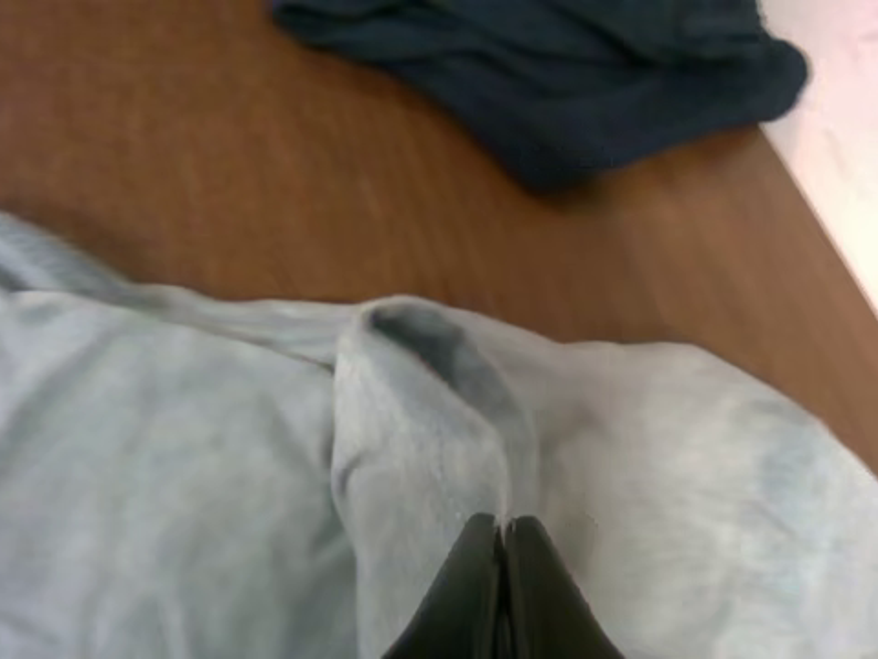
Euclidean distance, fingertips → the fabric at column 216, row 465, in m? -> 0.068 m
